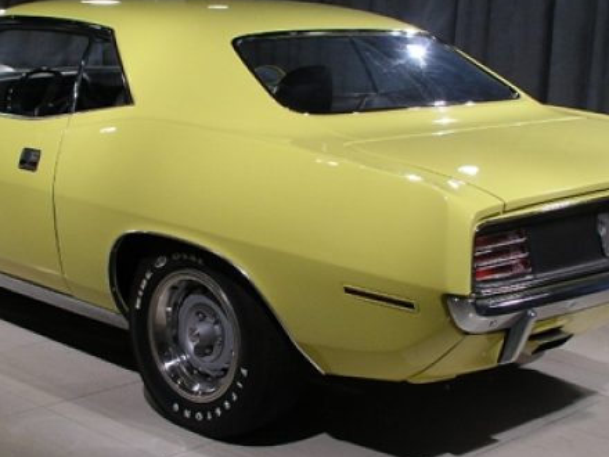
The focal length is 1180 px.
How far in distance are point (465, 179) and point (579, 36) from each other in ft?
19.9

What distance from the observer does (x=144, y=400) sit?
3.91m

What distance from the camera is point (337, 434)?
369cm

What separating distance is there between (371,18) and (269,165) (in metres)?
1.39

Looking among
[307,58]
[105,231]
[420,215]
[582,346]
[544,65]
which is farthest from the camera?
[544,65]

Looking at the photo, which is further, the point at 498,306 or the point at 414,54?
the point at 414,54

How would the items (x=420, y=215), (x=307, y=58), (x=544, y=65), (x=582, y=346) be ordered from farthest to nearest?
(x=544, y=65)
(x=307, y=58)
(x=582, y=346)
(x=420, y=215)

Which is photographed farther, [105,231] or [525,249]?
[105,231]

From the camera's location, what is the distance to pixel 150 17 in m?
4.06

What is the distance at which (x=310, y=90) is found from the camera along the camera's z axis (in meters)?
3.80

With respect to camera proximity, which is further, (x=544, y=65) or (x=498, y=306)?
(x=544, y=65)

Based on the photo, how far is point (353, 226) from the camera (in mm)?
3078

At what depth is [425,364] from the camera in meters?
3.13

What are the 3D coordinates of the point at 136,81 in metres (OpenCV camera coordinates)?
(-0.55, -0.48, 3.82)

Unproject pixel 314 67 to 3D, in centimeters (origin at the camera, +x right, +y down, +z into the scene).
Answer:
(3, -53, 390)

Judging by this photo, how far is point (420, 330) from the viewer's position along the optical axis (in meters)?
3.02

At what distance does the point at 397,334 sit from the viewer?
3063 millimetres

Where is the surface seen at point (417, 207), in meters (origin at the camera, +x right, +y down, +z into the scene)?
(0.28, -0.05, 2.99)

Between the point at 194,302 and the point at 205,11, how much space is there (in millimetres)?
1099

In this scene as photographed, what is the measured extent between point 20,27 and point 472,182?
2123 millimetres

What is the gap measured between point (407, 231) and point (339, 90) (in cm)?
102

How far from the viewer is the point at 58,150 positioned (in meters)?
3.86

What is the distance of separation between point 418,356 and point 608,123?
1401 millimetres
